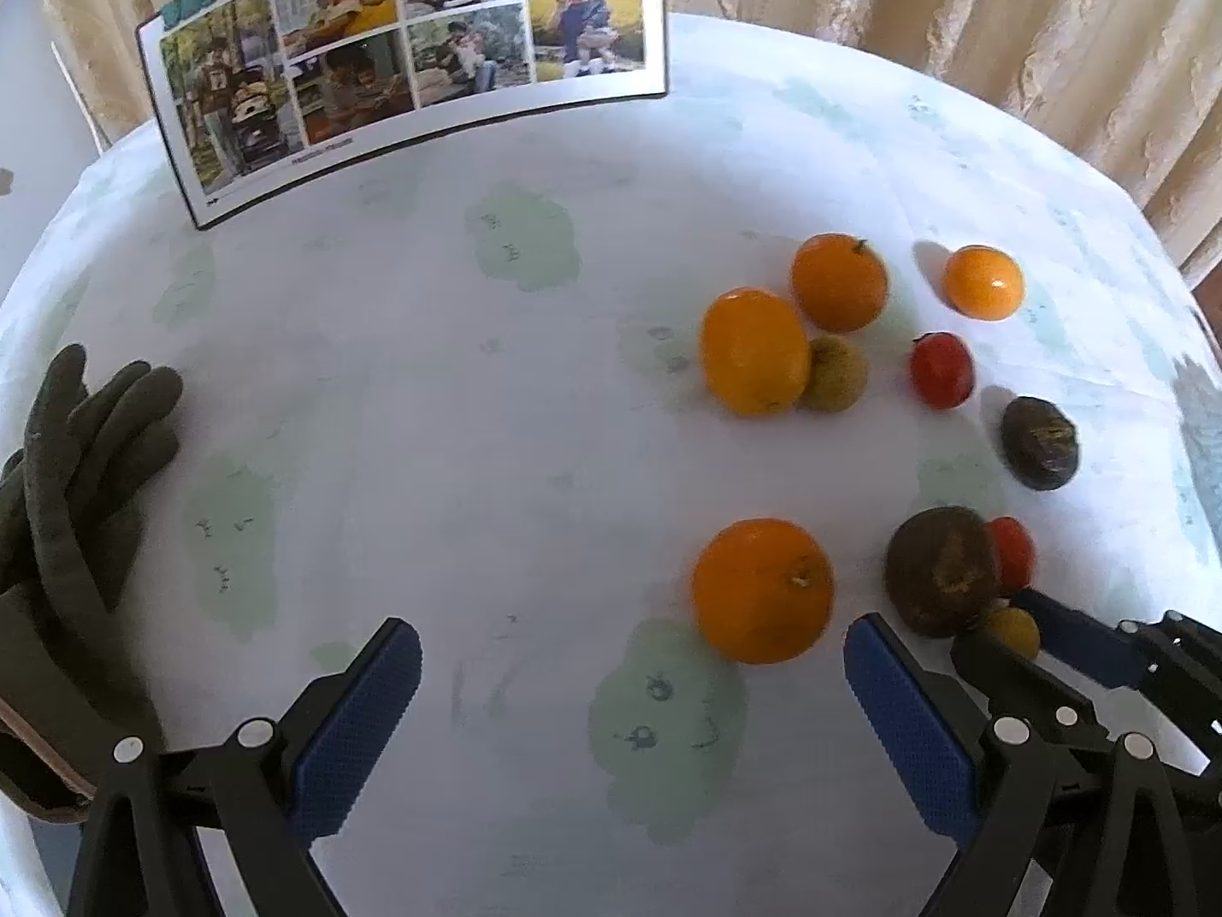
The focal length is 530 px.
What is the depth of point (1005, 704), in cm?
11.1
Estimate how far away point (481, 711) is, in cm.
13.2
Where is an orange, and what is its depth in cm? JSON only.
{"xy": [762, 591], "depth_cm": 12.1}
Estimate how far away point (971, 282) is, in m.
0.19
